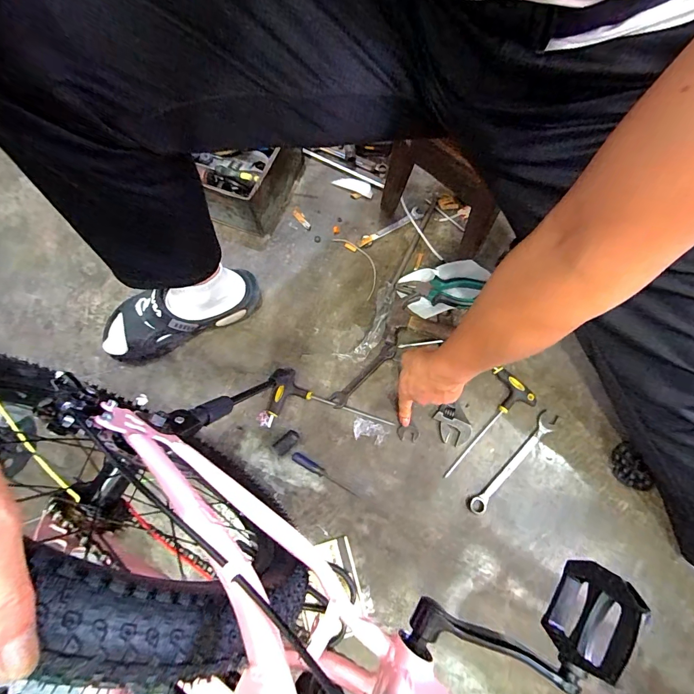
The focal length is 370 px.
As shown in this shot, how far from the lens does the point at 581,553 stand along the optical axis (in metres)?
0.560

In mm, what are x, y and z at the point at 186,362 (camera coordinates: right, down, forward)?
(-283, 28, 645)

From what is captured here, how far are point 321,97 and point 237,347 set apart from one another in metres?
0.441

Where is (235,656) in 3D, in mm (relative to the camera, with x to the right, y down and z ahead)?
(-72, 201, 238)

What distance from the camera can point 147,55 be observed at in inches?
9.55

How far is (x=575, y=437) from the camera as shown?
61.1 cm

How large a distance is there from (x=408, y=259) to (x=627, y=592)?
0.557m

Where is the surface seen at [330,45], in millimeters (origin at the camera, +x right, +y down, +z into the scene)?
(-14, -245, 298)

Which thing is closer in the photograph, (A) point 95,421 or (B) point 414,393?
(A) point 95,421

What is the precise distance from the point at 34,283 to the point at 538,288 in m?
0.848

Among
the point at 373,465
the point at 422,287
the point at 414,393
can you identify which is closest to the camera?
the point at 414,393

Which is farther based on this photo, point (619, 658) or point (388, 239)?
point (388, 239)

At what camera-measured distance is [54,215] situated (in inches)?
29.07

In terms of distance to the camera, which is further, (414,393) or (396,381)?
(396,381)

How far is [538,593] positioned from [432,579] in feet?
0.505

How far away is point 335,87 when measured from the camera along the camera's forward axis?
0.320 metres

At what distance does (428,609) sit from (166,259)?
45.3 cm

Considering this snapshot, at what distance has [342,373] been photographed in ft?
2.109

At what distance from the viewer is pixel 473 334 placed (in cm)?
37.1

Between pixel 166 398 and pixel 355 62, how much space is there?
0.551 metres

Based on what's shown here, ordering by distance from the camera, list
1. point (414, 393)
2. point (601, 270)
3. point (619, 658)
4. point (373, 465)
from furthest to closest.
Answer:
point (373, 465)
point (414, 393)
point (619, 658)
point (601, 270)

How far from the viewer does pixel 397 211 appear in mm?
744

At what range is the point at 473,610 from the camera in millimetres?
548
